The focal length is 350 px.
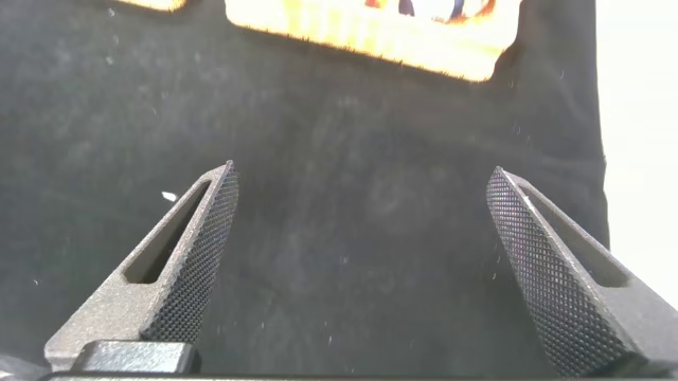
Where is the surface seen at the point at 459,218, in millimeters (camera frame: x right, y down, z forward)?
(141, 28, 396)

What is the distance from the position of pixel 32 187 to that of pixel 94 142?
81 mm

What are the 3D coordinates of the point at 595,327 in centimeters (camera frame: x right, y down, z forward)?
(5.8, 3.0, 7.7)

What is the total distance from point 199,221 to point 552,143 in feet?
1.547

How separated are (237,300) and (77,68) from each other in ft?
1.264

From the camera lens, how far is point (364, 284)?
36.4 cm

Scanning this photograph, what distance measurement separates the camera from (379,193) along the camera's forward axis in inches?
15.94

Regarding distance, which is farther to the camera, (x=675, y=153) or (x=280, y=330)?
(x=675, y=153)

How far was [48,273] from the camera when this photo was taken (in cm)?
35.3

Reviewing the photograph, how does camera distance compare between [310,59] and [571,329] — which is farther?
[310,59]

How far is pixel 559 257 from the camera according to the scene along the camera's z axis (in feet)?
0.297

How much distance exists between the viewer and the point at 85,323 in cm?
7.3

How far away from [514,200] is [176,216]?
10.8 centimetres

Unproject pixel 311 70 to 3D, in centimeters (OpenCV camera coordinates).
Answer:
(-3.4, -17.0, 47.3)

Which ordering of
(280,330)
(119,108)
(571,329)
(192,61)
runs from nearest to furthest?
(571,329) → (280,330) → (119,108) → (192,61)

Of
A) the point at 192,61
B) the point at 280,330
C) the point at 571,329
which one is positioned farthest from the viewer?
the point at 192,61

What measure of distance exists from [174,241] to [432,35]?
436 millimetres

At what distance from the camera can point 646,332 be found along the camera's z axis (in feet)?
0.234

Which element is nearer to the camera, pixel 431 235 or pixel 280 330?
pixel 280 330

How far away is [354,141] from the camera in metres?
0.431

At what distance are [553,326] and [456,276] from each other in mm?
293

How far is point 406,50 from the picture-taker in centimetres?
46.7

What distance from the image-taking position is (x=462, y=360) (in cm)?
33.9
